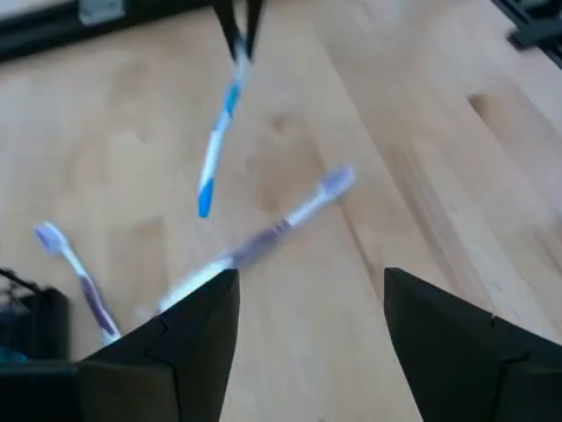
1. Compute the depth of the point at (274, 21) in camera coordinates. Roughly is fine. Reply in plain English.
Roughly 44 cm from the viewpoint.
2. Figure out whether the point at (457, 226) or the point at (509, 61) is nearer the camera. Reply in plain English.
I'd say the point at (457, 226).
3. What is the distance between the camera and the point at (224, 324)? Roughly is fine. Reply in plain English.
Approximately 9 cm.
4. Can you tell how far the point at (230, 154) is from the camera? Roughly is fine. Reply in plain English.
Looks like 34 cm.
